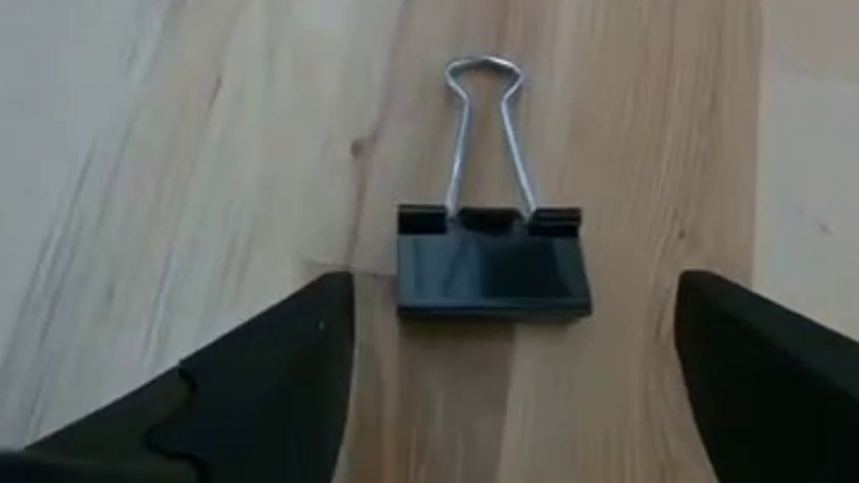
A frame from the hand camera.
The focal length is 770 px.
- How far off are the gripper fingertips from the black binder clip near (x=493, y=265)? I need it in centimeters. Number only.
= 2.6
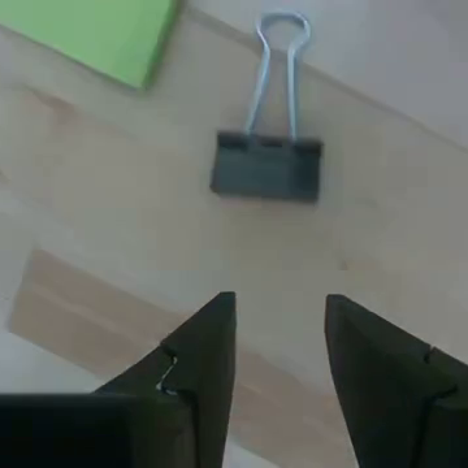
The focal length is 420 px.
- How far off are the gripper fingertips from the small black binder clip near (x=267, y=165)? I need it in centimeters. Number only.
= 4.8
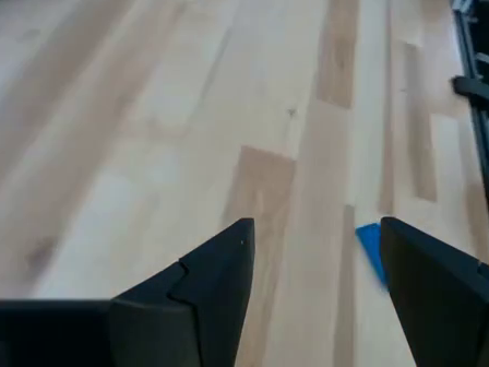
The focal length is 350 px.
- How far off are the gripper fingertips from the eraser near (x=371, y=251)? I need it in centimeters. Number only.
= 17.3
